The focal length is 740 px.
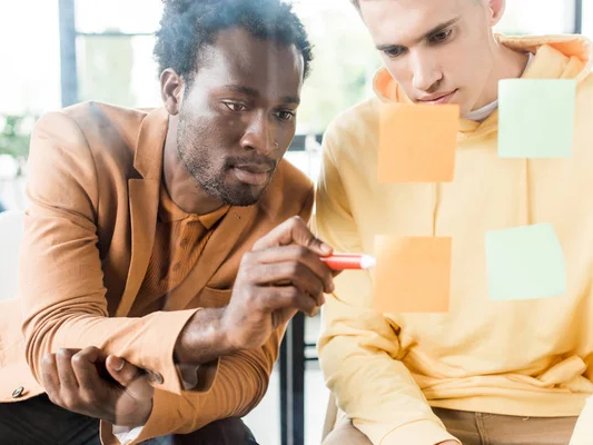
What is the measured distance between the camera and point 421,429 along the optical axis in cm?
93

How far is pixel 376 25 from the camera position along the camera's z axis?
31.6 inches

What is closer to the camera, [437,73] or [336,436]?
[437,73]

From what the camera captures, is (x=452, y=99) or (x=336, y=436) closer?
(x=452, y=99)

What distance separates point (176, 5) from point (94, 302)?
1.16 feet

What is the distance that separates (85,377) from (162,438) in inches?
5.4

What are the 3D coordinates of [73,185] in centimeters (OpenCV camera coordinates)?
(-26, -4, 88)

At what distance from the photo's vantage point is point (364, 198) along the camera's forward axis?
884mm

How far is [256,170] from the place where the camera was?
819mm

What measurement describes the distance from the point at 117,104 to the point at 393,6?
34 centimetres

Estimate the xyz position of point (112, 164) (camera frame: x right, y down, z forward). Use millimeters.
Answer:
(-214, -68, 863)

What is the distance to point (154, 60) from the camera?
2.77ft

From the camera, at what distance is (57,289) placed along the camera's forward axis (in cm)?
87

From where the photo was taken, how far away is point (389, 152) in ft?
2.66

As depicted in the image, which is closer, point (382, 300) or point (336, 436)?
point (382, 300)

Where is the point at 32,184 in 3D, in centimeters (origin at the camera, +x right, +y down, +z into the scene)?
(-32, -5, 90)

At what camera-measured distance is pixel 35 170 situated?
0.90 m

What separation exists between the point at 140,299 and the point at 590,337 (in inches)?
21.7

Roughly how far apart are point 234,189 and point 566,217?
0.38 m

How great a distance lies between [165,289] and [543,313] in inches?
17.7

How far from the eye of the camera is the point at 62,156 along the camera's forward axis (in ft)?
2.90
